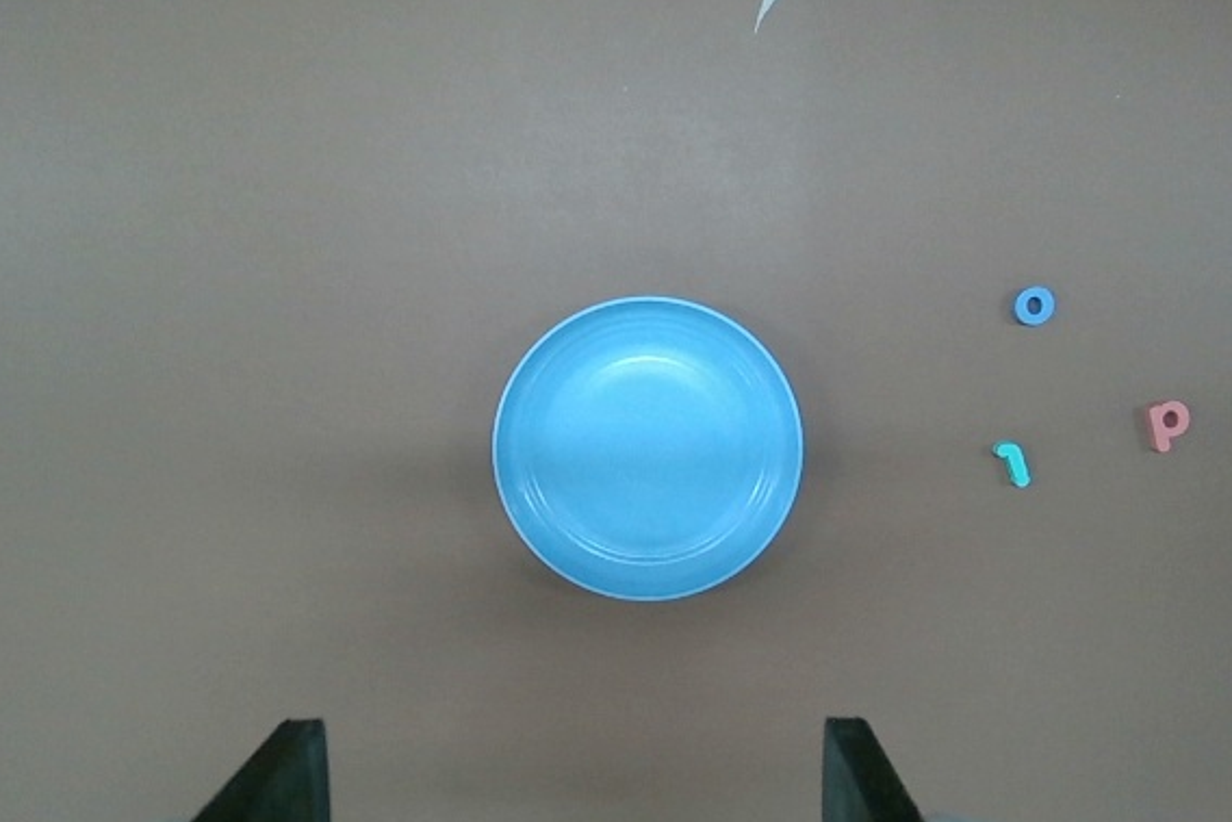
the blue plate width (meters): 0.197
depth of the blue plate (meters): 0.553
